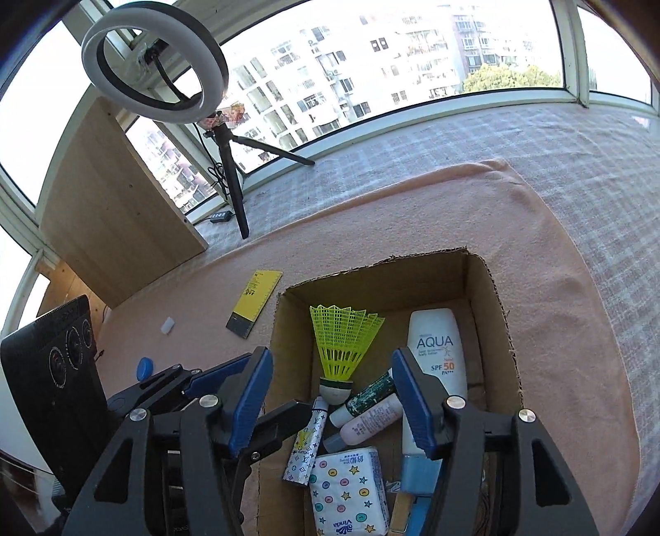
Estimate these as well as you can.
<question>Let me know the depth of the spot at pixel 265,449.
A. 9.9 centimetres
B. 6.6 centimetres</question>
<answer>A.</answer>
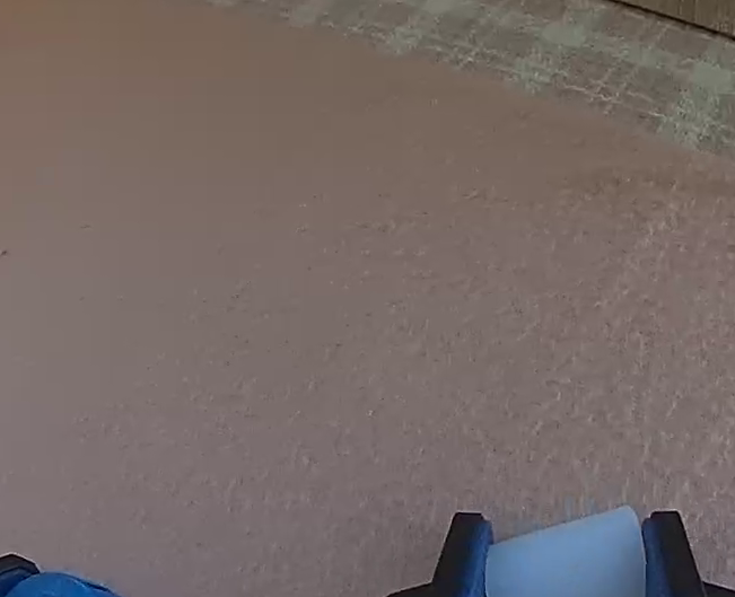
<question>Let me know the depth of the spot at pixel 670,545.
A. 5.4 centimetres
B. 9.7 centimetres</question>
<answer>B.</answer>
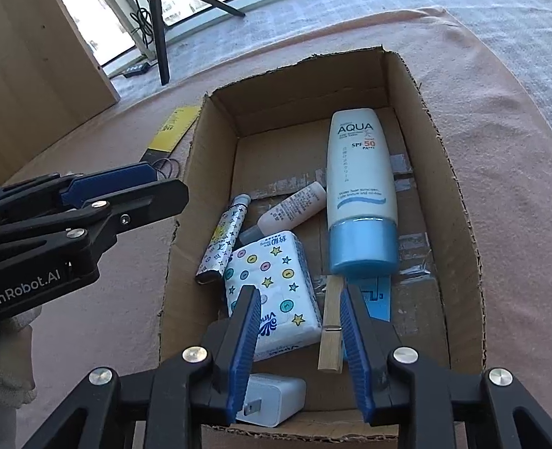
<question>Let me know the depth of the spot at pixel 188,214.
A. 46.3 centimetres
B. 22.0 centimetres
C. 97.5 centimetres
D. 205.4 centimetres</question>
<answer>B.</answer>
